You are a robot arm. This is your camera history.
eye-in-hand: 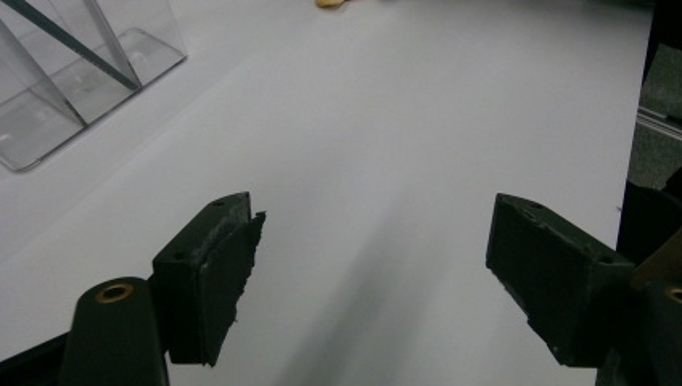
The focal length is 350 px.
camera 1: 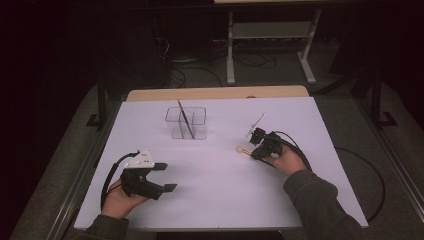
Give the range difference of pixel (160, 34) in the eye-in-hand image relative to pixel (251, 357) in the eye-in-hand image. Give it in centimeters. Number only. 6.7
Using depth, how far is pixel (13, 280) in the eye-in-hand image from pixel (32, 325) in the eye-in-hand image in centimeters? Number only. 2.7
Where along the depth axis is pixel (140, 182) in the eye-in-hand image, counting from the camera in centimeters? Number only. 19.7
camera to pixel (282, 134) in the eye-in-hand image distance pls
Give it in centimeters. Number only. 22.1
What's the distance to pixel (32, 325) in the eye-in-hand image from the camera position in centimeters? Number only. 15.6
